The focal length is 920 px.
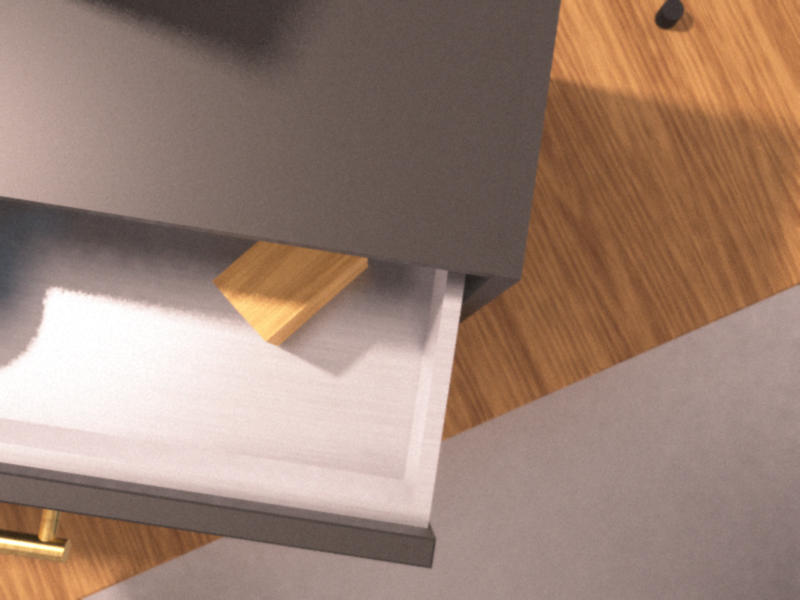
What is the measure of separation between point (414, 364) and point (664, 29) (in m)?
0.370

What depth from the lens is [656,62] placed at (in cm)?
70.5

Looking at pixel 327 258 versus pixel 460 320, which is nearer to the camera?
pixel 327 258

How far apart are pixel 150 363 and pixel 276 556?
0.829m

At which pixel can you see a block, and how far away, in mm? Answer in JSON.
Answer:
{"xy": [285, 285], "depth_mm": 455}

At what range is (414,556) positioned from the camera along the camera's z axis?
1.203 ft

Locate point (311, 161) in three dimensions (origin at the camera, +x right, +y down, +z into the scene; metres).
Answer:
(-0.035, -0.056, 0.367)

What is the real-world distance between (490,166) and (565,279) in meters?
0.332

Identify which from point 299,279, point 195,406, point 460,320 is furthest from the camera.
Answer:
point 460,320

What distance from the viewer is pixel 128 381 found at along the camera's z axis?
50.5 cm

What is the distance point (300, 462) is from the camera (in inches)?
19.84

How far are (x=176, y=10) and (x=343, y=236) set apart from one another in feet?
0.377

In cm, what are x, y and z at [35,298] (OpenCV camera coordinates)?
(-20.2, -0.1, 50.8)

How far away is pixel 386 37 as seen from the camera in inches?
14.68

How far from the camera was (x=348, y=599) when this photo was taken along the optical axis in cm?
126.8

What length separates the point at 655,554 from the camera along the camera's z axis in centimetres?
128.6

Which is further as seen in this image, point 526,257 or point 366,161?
point 526,257

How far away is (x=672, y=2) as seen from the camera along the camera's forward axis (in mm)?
690
